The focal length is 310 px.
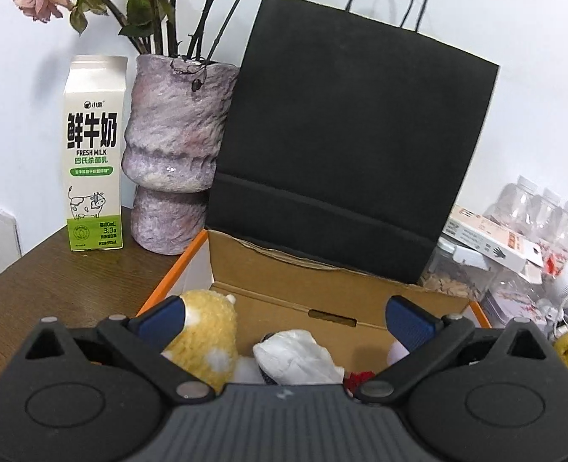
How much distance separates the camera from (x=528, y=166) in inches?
14.31

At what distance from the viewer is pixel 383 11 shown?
0.317 meters

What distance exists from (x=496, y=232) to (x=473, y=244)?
0.148ft

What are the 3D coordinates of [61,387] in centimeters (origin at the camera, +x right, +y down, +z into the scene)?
(-4.9, 3.5, 5.0)

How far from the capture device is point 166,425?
48 mm

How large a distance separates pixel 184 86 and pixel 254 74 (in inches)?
2.80

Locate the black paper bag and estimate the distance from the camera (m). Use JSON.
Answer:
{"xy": [346, 142], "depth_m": 0.294}

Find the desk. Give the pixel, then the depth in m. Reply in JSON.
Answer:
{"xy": [35, 277], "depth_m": 0.272}

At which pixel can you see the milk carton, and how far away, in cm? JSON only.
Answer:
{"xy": [94, 151], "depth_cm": 29.0}

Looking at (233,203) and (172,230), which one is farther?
(172,230)

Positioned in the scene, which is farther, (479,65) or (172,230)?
(172,230)

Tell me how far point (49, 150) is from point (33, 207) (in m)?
0.161

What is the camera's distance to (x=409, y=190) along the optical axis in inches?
11.75

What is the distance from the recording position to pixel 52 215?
1.749 ft

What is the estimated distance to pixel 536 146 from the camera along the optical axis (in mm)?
348

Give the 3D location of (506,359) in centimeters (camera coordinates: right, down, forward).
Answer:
(5.7, 3.3, 6.0)

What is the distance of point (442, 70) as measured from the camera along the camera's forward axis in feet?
0.799

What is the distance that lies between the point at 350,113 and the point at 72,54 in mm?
481

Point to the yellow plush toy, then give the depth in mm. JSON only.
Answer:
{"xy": [208, 332], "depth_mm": 214}

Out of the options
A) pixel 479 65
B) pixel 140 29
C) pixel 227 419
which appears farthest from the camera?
pixel 140 29

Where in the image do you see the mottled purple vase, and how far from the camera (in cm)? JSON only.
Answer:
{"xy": [174, 151], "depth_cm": 30.6}

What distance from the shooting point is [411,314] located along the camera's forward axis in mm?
113
